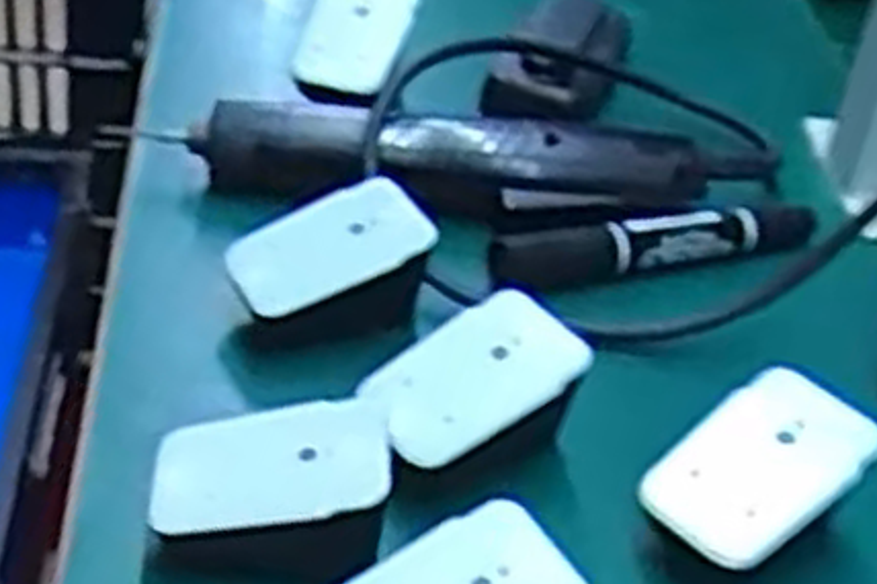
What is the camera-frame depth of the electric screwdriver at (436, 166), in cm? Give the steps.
Edge pixels: (164, 139), (708, 182)
Real size parallel to the image plane ~ 21.8 cm
Size in pixels = sqrt((708 - 164)**2 + (182 - 139)**2) = 546 px
Focal length ~ 1470 px
Distance from the camera = focal length * real size / size in pixels = 1470 * 21.8 / 546 = 58.7 cm
